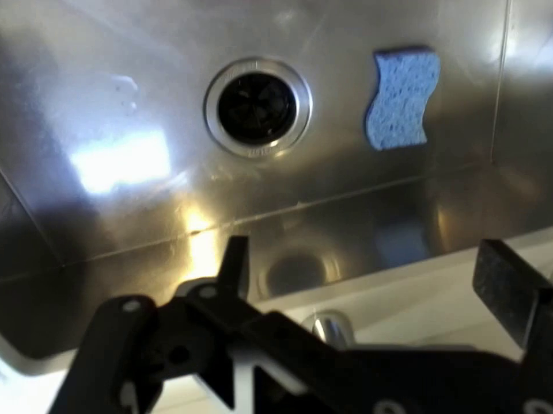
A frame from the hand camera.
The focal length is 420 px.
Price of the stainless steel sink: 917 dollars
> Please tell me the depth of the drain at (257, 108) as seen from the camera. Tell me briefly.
Looking through the camera, the drain at (257, 108) is about 46.9 cm away.
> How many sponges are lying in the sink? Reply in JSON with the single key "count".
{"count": 1}
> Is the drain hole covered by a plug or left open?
The drain hole is left open.
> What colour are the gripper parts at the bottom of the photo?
The gripper parts are black.
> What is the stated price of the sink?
917 dollars
